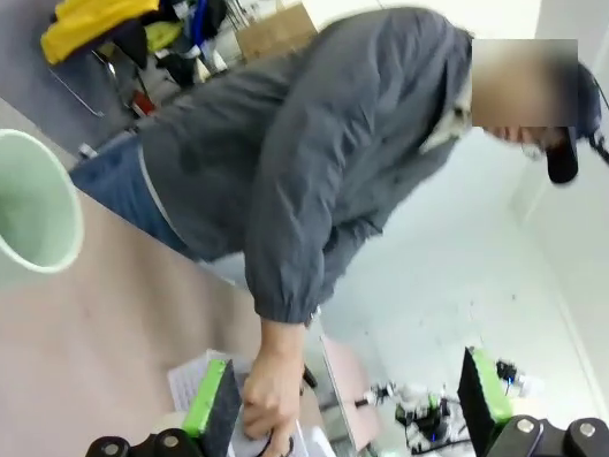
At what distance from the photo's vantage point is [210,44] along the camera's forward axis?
7.752 feet

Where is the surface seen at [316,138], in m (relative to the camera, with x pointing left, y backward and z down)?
(-0.013, -0.497, -0.109)

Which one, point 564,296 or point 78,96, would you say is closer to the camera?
point 78,96

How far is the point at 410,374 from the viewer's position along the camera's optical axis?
3.200 meters

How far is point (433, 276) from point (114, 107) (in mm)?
2816

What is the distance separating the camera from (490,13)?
3.250 meters

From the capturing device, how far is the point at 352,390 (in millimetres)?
2270

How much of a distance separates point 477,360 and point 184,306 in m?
0.602

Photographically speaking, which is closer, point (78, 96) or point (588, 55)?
point (588, 55)

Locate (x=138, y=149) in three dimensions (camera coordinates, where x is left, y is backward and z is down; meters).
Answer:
(0.286, -0.672, -0.139)

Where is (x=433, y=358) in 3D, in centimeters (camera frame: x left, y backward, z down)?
(-105.8, -318.7, 106.7)

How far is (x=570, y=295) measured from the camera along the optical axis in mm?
2813

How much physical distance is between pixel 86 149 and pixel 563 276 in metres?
3.405

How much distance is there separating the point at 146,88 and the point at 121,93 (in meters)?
0.182

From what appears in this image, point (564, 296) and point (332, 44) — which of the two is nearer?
point (332, 44)

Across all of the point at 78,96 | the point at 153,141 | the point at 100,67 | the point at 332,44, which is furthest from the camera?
the point at 100,67

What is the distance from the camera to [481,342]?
3108 millimetres

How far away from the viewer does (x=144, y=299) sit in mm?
552

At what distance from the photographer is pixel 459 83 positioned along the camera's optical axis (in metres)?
0.627

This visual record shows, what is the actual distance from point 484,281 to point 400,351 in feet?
3.094

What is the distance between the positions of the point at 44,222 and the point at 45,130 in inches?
67.80

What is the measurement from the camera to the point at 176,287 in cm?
66.2

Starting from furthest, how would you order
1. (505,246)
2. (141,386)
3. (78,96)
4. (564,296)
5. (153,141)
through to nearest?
(505,246) > (564,296) > (78,96) > (153,141) > (141,386)
